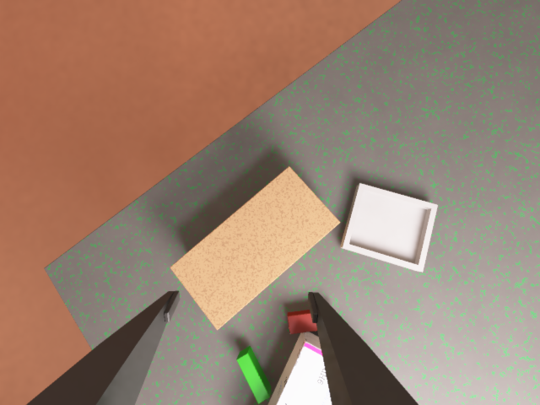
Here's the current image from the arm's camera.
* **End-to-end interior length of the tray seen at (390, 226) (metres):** 0.105
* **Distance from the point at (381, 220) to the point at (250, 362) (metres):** 0.289
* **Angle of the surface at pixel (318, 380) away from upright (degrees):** 90
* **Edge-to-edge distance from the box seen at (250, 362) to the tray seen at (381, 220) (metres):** 0.206
